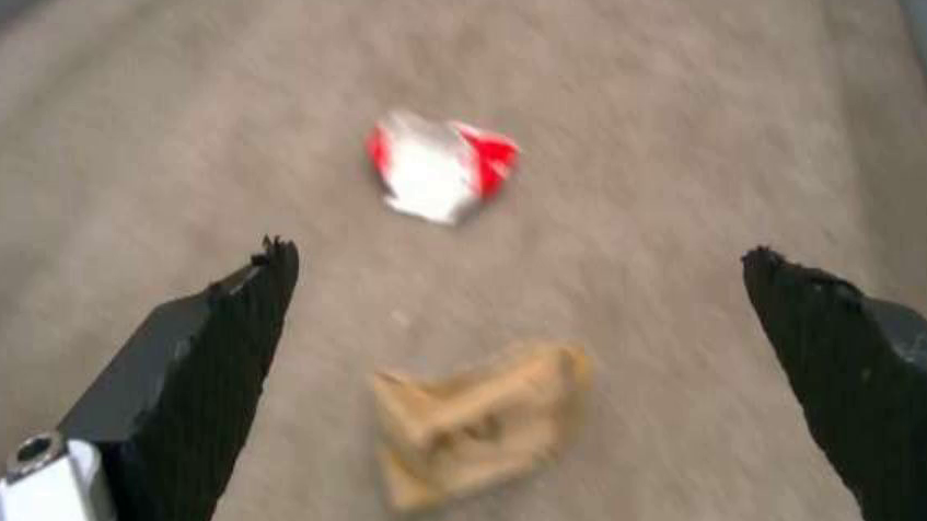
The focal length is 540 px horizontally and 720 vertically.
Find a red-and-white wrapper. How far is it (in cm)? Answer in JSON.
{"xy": [440, 168], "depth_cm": 57.3}
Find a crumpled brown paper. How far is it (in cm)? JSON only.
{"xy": [479, 423], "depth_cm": 39.5}
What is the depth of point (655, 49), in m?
0.766
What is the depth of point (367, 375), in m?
0.469
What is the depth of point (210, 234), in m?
0.549
